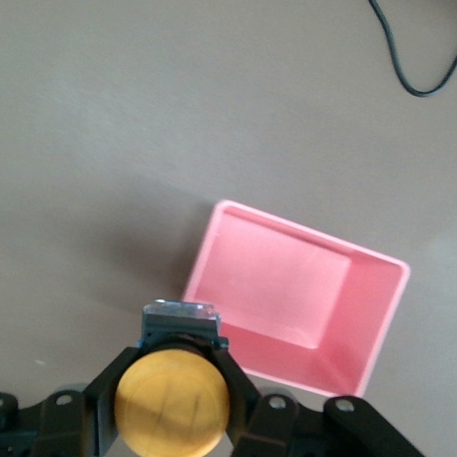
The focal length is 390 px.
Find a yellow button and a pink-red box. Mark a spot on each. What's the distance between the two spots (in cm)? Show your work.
Yellow button: pixel (173, 396), depth ≈ 12.2 cm
Pink-red box: pixel (305, 299), depth ≈ 33.7 cm
Difference in the image plane ≈ 9.9 cm
Depth difference = 33.7 − 12.2 = 21.5 cm
Total distance = √(difference in the image plane² + depth difference²) = √(9.9² + 21.5²) = 23.7 cm
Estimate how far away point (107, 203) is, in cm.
31.5
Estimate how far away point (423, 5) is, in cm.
32.3
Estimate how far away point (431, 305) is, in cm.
35.2
